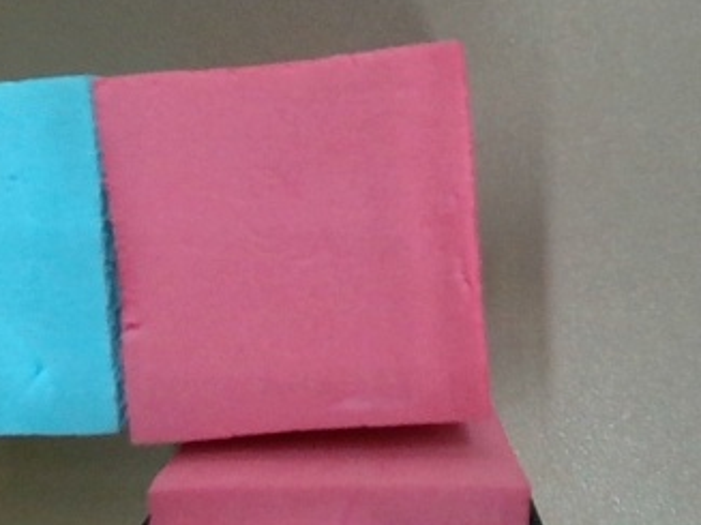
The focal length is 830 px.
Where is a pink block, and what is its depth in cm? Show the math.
Pixel: (294, 213)
Edges: (278, 64), (316, 429)
Apparent size = sqrt((316 - 278)**2 + (429 - 64)**2) = 367 px
Real size ~ 5.8 cm
Distance from the camera = focal length * real size / apparent size = 830 * 5.8 / 367 = 13.1 cm
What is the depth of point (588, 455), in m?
0.193
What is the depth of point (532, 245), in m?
0.191
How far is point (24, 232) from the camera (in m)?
0.132
